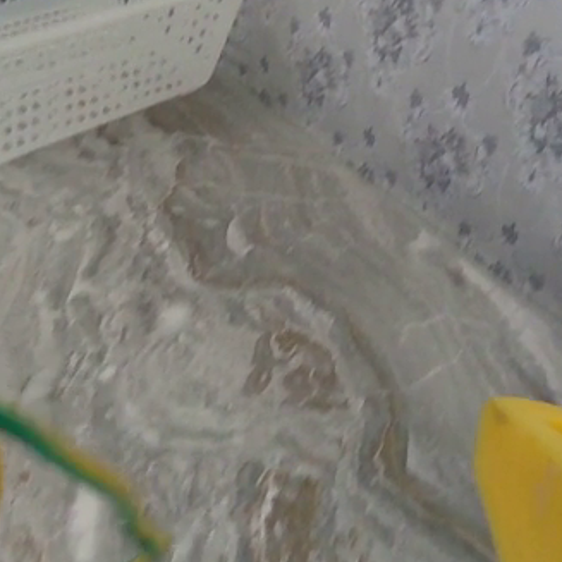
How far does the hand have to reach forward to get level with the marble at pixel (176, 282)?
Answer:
About 243 millimetres.
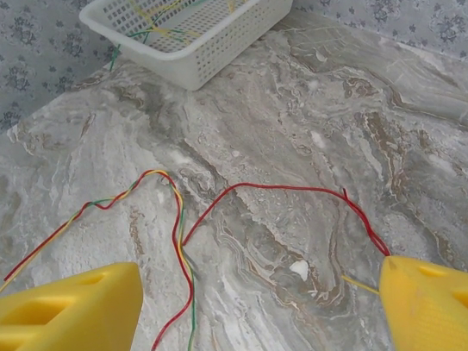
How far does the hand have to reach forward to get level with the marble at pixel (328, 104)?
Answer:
About 411 millimetres.
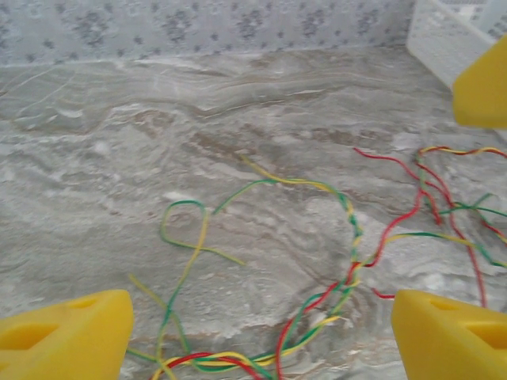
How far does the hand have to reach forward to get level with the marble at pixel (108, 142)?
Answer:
About 271 millimetres.
